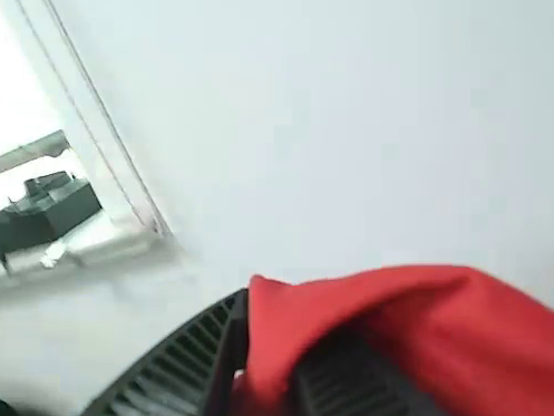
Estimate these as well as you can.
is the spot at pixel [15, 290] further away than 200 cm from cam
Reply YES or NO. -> NO
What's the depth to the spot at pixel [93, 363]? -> I'd estimate 79.9 cm.
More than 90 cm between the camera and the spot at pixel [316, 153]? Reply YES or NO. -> NO
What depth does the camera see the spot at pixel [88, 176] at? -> Approximately 63.4 cm.
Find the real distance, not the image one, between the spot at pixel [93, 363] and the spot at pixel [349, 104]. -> ~58.0 cm
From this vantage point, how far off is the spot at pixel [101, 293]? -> That's 72.9 cm.
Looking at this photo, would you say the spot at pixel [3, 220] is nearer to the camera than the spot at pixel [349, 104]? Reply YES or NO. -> NO
